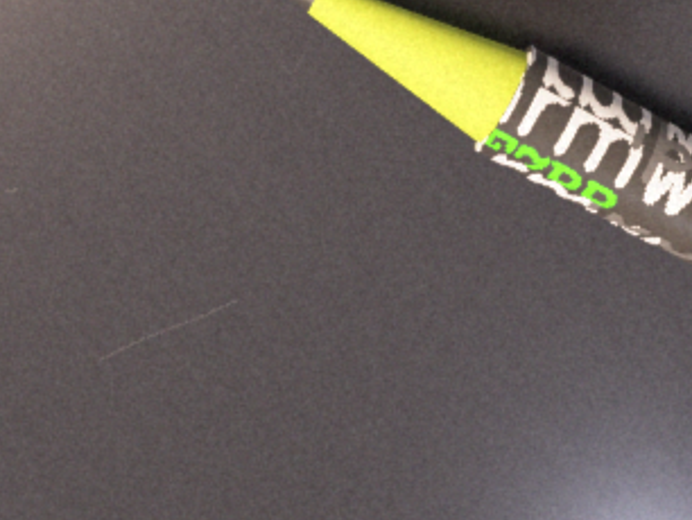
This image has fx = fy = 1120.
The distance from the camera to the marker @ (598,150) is 16 centimetres.
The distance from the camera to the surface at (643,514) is 21 centimetres.
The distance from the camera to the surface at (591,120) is 16 centimetres.
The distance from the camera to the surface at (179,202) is 19 centimetres.
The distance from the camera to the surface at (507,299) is 19 centimetres.
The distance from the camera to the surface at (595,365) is 20 centimetres.
